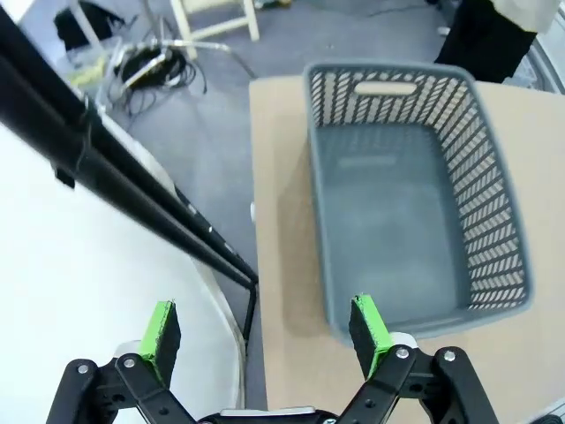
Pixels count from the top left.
Compare the depth of the surface at <297, 143> and the grey basket at <397, 79>. Which is farther? Answer in a sentence.
=> Between the surface at <297, 143> and the grey basket at <397, 79>, the object deeper in the scene is the surface at <297, 143>.
Which is nearer to us in this shot, the surface at <108, 398> or the surface at <210, 160>? Answer in a sentence.
=> Of the surface at <210, 160> and the surface at <108, 398>, the one nearer the lens is the surface at <108, 398>.
distance from camera to the surface at <333, 159>? Use cm. Answer in a sentence.
=> Looking through the camera, the surface at <333, 159> is about 43.4 centimetres away.
please estimate depth for the surface at <100, 346>
Use cm. Answer in a sentence.
=> Looking through the camera, the surface at <100, 346> is about 39.9 centimetres away.
